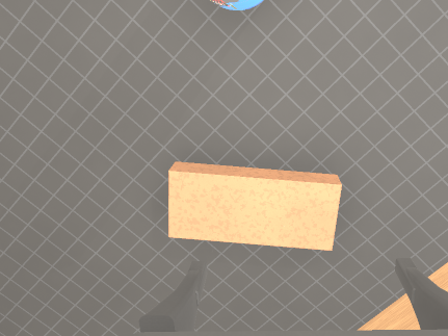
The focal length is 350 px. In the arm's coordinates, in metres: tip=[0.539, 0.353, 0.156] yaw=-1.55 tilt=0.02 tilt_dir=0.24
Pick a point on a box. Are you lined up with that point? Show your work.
Box: at (253, 205)
Where the gripper would land: (287, 165)
Gap right in the picture: about -0.026 m
Gap up in the picture: about -0.021 m
Picture right, in the arm's axes = (cos(yaw), sin(yaw)) = (cos(-1.55), sin(-1.55)) = (0.021, -1.000)
Picture up, in the arm's axes = (-sin(yaw), cos(yaw)) = (1.000, 0.021)
Move = gap right * picture right + gap up * picture up = -0.026 * (0.021, -1.000) + (-0.021) * (1.000, 0.021) = (-0.022, 0.026) m
Target = tip + move = (0.539, 0.353) + (-0.022, 0.026) = (0.517, 0.379) m
Distance to move = sqrt((-0.022)^2 + 0.026^2) = 0.034 m
Lined up (within 0.02 m)? 0.034 >= 0.02, so no
